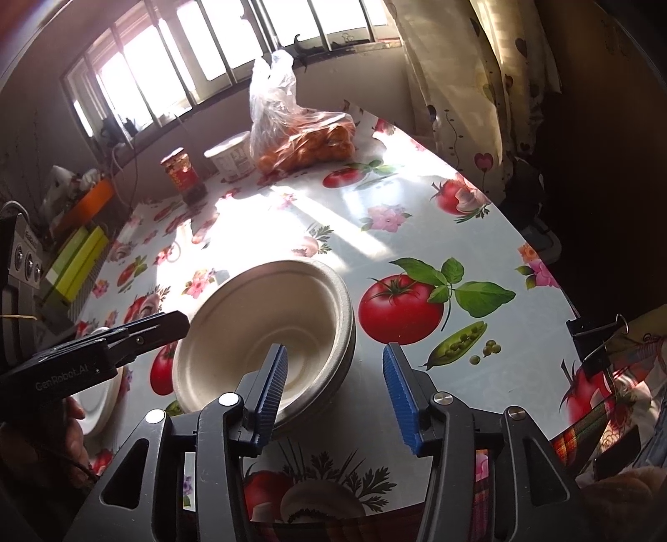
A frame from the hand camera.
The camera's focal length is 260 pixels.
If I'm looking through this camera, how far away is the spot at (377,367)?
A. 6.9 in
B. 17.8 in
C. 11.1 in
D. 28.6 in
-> A
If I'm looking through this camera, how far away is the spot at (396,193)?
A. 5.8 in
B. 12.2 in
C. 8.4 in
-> B
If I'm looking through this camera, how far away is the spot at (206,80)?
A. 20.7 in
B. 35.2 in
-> A
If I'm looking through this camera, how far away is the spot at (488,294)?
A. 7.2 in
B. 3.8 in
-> A
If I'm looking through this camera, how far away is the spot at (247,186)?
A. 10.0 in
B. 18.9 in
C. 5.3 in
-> B
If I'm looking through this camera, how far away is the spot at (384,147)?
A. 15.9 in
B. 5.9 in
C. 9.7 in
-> A
